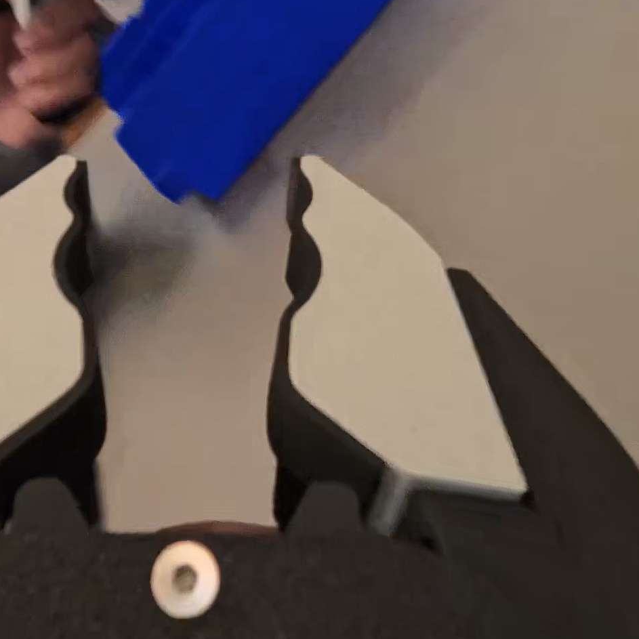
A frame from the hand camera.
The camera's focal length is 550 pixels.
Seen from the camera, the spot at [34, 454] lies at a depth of 6.5 cm.
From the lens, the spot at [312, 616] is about 5.5 cm away.
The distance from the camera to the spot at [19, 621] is 4.8 cm.
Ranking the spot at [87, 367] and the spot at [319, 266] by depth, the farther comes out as the spot at [319, 266].
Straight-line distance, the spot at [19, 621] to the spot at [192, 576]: 1.6 cm.
